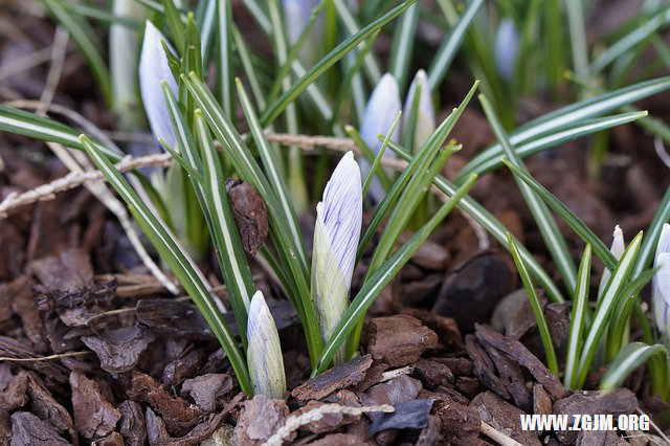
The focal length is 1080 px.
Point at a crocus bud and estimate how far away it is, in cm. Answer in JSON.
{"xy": [336, 246], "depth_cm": 28.8}
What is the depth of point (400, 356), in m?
0.300
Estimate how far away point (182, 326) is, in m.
0.315
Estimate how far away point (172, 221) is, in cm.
34.4
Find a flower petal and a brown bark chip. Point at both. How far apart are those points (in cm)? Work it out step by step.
Flower petal: pixel (343, 213), depth ≈ 28.4 cm
Brown bark chip: pixel (522, 359), depth ≈ 30.5 cm
Gap across the image ≈ 6.6 cm
Depth gap = 30.5 − 28.4 = 2.1 cm
Total distance = √(gap across the image² + depth gap²) = √(6.6² + 2.1²) = 6.9 cm
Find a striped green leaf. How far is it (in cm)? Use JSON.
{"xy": [173, 261], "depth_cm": 27.9}
